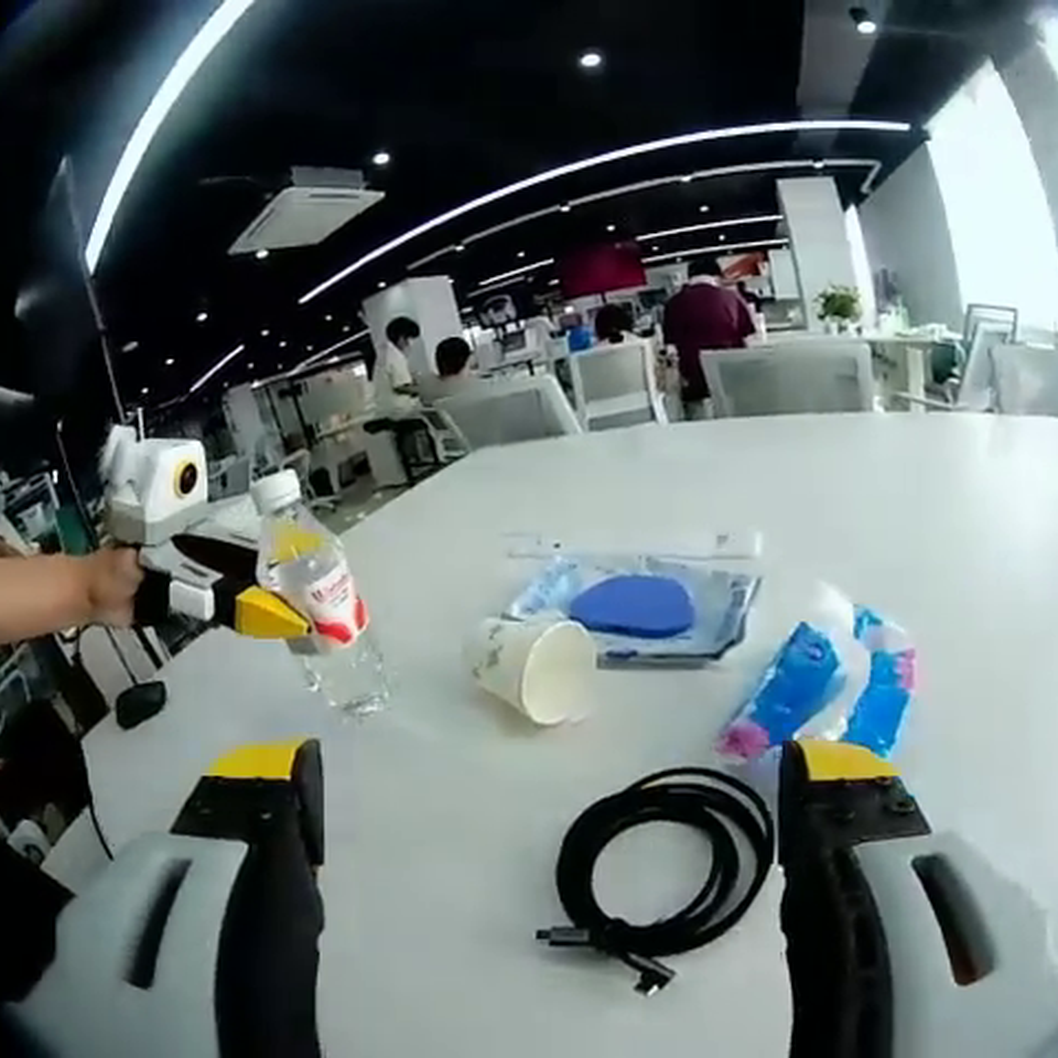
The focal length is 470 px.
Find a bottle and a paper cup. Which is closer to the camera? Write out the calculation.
Bottle: at (303, 563), depth ≈ 25.2 cm
Paper cup: at (536, 666), depth ≈ 29.9 cm
Compare the depths: 25.2 < 29.9
Closer to the camera: bottle
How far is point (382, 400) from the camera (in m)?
3.545
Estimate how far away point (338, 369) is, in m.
5.203
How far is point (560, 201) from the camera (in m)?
4.176
